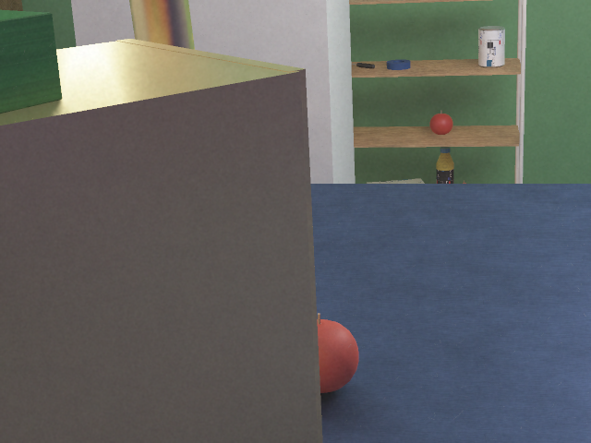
camera range to the surface at (178, 356): 74.2 centimeters
the surface at (102, 361) distance to camera: 70.4 centimeters
more remote of the surface at (30, 155) and the surface at (416, 297): the surface at (416, 297)
distance camera to the surface at (204, 215): 72.8 centimeters
the surface at (242, 382) z-depth: 78.4 centimeters
the surface at (227, 387) distance from lens: 77.7 centimeters
d(the surface at (204, 215), the surface at (30, 155)): 14.0 centimeters
